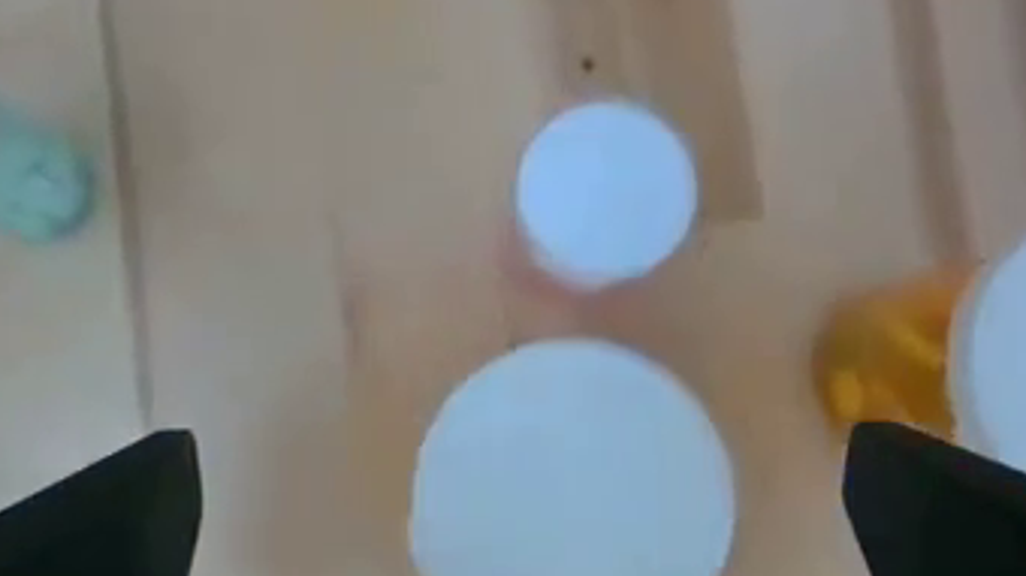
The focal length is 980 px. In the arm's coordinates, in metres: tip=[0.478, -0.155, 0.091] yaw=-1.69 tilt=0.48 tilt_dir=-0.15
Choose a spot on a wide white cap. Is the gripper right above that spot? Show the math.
Wide white cap: pixel (577, 499)
Going straight down, the gripper lands at: (500, 461)
Gap right in the image ≈ 0.011 m
Gap up in the image ≈ -0.005 m
Image right, in the arm's axes = (cos(yaw), sin(yaw)) = (cos(-1.69), sin(-1.69)) = (-0.119, -0.993)
Image up, in the arm's axes = (-sin(yaw), cos(yaw)) = (0.993, -0.119)
Move = gap right × image right + gap up × image up = 0.011 × (-0.119, -0.993) + (-0.005) × (0.993, -0.119) = (-0.006, -0.010) m
Target = tip + move = (0.478, -0.155) + (-0.006, -0.010) = (0.472, -0.165) m
Length of the move = √((-0.006)² + (-0.010)²) = 0.012 m
Lined up (within 0.02 m)? 0.012 < 0.02, so yes
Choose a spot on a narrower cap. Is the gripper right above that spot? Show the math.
Narrower cap: pixel (605, 191)
Going straight down, the gripper lands at: (500, 461)
Gap right in the image ≈ 0.015 m
Gap up in the image ≈ 0.039 m
Image right, in the arm's axes = (cos(yaw), sin(yaw)) = (cos(-1.69), sin(-1.69)) = (-0.119, -0.993)
Image up, in the arm's axes = (-sin(yaw), cos(yaw)) = (0.993, -0.119)
Move = gap right × image right + gap up × image up = 0.015 × (-0.119, -0.993) + 0.039 × (0.993, -0.119) = (0.037, -0.020) m
Target = tip + move = (0.478, -0.155) + (0.037, -0.020) = (0.515, -0.175) m
Length of the move = √(0.037² + (-0.020)²) = 0.042 m
Lined up (within 0.02 m)? 0.042 ≥ 0.02, so no
